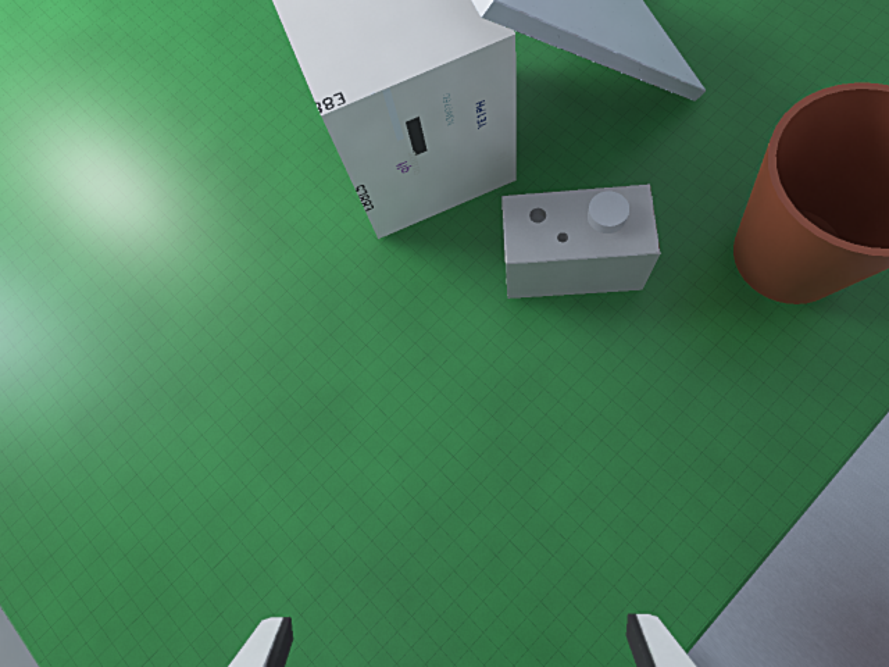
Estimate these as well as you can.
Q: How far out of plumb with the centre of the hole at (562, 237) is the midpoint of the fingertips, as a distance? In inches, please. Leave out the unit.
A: 5.9
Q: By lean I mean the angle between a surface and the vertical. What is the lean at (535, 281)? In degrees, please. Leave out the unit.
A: 0
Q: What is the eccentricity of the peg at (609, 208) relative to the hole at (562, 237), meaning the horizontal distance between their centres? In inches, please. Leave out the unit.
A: 0.9
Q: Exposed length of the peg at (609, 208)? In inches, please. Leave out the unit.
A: 0.3
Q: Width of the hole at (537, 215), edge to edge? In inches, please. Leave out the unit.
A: 0.3
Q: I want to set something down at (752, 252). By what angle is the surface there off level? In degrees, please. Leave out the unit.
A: 82
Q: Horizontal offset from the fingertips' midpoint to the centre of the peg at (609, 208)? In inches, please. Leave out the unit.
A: 6.5
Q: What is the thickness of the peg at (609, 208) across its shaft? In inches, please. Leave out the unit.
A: 0.7
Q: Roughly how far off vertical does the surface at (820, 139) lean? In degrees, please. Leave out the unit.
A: 8
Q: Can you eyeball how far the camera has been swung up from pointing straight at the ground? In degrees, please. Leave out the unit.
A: 19
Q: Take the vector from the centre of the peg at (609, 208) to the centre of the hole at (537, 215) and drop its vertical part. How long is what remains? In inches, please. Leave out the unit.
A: 1.2
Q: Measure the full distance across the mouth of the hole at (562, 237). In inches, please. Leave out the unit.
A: 0.2
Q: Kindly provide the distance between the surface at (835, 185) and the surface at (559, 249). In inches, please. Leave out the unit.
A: 5.3
